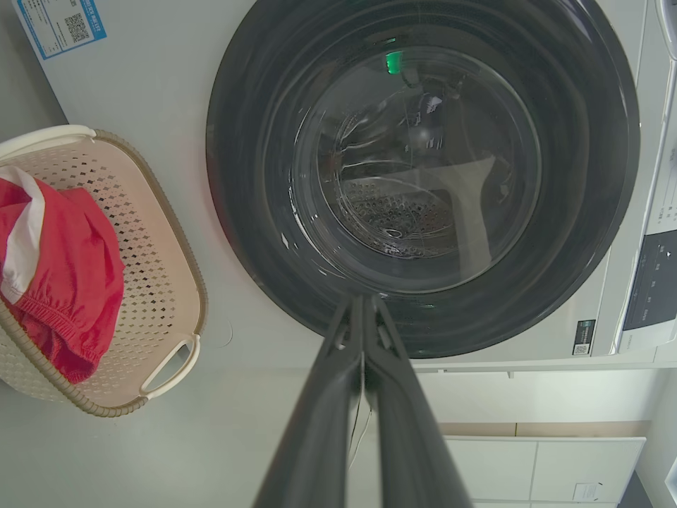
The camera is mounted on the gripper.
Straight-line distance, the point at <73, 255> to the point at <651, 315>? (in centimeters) Close to 67.7 cm.
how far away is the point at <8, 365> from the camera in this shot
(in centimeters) 31.4 cm from the camera.
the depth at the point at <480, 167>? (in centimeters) The depth is 42.0 cm.
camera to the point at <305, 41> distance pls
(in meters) Roughly 0.355 m from the viewpoint.
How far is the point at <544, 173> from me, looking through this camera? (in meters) Somewhere near 0.375 m.
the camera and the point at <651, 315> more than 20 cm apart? yep
